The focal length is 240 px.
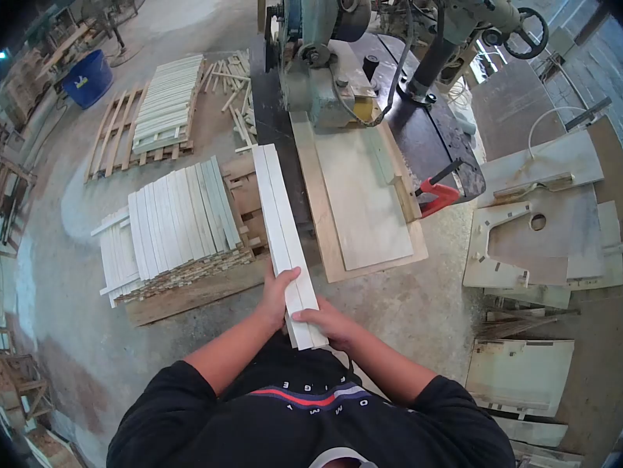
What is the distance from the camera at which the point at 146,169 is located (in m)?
1.309

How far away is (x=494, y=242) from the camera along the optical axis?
4.105ft

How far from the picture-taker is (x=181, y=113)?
1227mm

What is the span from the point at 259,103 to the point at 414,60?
0.707 meters

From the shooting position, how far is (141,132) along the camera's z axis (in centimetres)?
116.8

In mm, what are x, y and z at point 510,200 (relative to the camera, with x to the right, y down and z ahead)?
(1320, -237, 1185)

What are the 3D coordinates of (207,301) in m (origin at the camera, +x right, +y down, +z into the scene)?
(-0.525, 0.335, 1.093)

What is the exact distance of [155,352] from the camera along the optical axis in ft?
3.462

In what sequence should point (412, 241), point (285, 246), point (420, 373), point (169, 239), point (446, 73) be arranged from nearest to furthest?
point (420, 373) → point (285, 246) → point (412, 241) → point (169, 239) → point (446, 73)

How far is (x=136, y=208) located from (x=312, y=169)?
855mm

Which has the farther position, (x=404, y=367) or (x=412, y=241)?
(x=412, y=241)

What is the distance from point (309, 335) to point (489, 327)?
154.3 cm

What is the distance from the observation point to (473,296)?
134.0cm

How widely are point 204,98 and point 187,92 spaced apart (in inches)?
10.00

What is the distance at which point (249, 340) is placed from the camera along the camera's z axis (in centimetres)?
34.3

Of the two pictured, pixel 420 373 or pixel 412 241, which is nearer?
pixel 420 373

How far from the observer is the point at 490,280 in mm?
1142

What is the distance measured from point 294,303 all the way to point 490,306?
1634 mm

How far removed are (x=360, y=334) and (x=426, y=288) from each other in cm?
117.7

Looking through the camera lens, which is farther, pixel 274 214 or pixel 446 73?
pixel 446 73

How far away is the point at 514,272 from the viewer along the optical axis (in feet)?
3.419

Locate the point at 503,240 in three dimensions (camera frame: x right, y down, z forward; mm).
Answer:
(1245, 34, 1191)

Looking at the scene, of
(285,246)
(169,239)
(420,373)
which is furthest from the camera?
(169,239)
